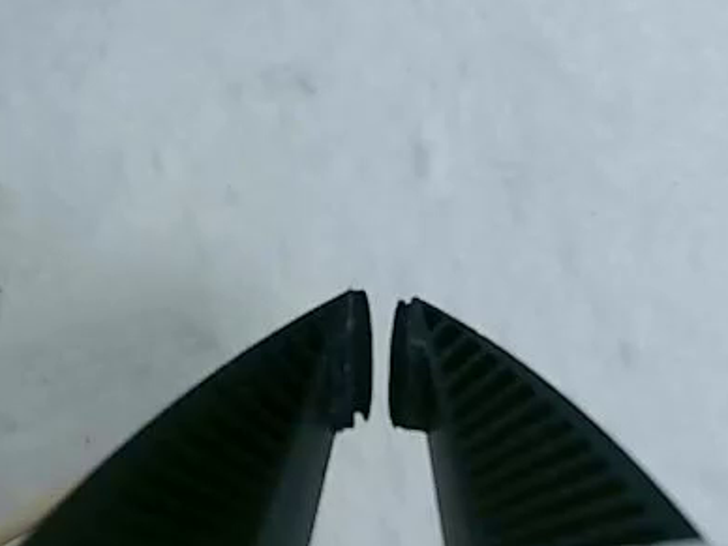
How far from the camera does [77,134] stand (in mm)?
216

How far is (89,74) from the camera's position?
0.218 meters

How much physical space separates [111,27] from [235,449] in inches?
6.00

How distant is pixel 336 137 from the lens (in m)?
0.210

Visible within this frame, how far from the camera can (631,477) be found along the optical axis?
9.5 cm

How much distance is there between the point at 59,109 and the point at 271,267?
0.069 m

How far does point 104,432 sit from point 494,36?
0.441 feet

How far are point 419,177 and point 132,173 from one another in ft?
0.234

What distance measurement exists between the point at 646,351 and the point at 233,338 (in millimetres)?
97

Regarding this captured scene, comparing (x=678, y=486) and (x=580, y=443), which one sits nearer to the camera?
(x=580, y=443)

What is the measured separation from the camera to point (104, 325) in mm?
209

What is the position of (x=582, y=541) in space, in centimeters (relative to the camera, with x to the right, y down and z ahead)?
(2.2, 2.7, 8.7)

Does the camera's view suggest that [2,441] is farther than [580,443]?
Yes

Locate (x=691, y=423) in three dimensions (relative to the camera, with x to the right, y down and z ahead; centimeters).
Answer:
(7.5, 3.4, 19.5)

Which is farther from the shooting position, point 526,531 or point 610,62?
point 610,62

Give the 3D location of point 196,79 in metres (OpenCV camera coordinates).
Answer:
(-0.043, -0.049, 0.215)

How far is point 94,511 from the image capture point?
0.091m

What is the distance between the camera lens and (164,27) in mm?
218

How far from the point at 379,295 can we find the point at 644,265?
0.063 m

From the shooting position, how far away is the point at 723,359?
19.6cm

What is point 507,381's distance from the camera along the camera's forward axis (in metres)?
0.116
